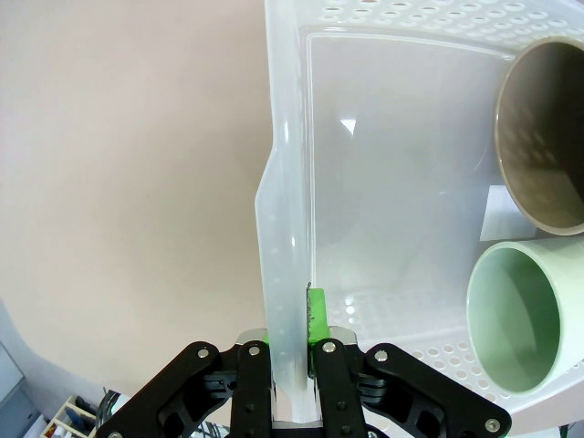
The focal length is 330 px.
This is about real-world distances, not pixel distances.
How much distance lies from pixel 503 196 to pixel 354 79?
0.133 meters

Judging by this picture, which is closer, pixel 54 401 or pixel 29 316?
pixel 29 316

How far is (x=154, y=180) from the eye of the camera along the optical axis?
0.801ft

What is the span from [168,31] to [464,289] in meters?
0.294

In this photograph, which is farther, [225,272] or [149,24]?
[225,272]

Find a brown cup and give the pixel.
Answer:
[547, 137]

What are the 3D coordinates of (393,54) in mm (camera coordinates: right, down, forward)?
(60, -100, 172)

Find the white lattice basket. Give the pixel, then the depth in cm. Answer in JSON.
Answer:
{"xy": [285, 182], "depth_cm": 10.0}

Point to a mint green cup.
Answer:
(520, 315)

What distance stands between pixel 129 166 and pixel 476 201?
265mm

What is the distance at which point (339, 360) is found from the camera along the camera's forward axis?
98mm

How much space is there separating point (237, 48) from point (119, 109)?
4.24 inches

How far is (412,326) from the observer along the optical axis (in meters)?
0.250

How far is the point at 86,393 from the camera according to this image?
91.80 inches

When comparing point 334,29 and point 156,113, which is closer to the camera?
point 334,29

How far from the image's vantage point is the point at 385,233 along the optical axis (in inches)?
8.78

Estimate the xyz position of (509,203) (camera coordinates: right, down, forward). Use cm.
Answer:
(15.7, -1.4, 20.3)

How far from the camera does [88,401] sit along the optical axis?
2.406 m

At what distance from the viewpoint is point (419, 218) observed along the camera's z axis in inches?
8.51

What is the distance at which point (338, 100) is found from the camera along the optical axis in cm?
18.6
